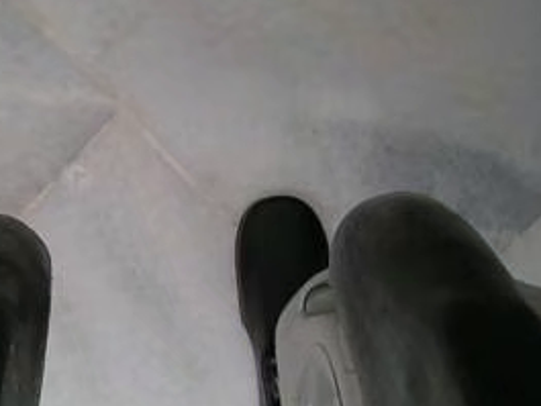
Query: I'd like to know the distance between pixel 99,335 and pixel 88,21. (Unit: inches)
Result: 9.5 in.
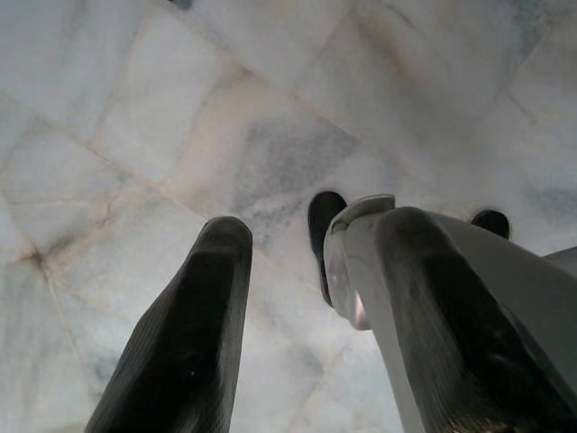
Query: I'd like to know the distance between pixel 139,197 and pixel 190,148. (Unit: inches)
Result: 4.9 in.
